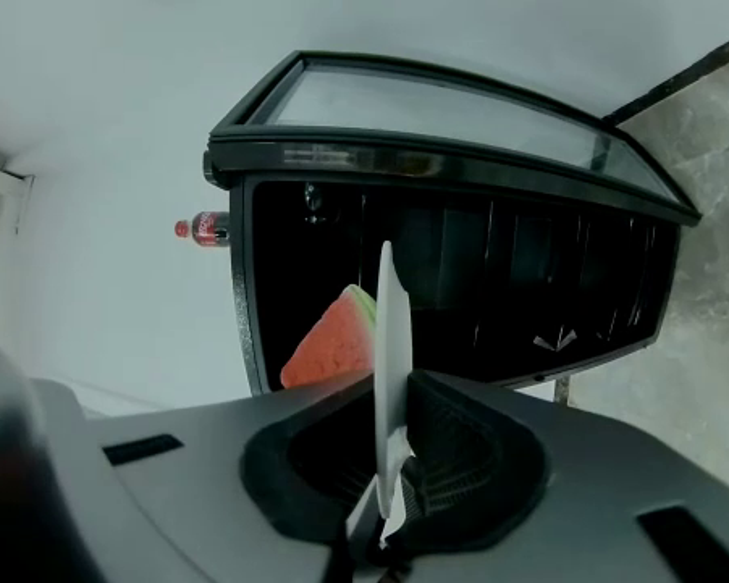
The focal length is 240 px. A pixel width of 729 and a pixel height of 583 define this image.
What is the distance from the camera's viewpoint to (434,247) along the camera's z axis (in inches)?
23.81

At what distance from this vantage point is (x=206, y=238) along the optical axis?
401 millimetres

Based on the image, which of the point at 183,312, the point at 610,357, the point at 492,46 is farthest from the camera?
the point at 183,312

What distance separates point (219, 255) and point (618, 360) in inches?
53.36

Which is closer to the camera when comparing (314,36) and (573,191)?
(573,191)

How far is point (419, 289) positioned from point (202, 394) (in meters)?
0.812

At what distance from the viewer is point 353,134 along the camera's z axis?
22.8 cm

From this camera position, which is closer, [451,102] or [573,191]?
[573,191]

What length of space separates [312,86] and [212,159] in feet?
0.949

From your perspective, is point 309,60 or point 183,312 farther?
point 183,312

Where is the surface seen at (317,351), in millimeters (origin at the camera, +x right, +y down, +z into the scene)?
(-28, 36, 148)

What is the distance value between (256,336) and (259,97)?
347 millimetres

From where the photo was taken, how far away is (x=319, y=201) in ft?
1.164

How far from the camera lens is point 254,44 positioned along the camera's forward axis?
0.368 metres

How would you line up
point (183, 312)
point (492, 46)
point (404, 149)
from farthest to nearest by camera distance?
point (183, 312), point (492, 46), point (404, 149)

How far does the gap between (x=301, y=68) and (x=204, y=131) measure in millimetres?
383

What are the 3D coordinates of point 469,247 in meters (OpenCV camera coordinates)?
(0.281, -0.113, 0.606)

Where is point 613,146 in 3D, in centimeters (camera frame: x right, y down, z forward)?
(75.6, -42.5, 42.7)

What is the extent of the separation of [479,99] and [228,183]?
53.9cm

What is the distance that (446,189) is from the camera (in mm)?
291

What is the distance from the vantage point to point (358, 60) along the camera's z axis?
15.40 inches

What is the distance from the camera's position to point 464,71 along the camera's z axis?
1.307 ft

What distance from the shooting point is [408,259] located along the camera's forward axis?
0.614 meters
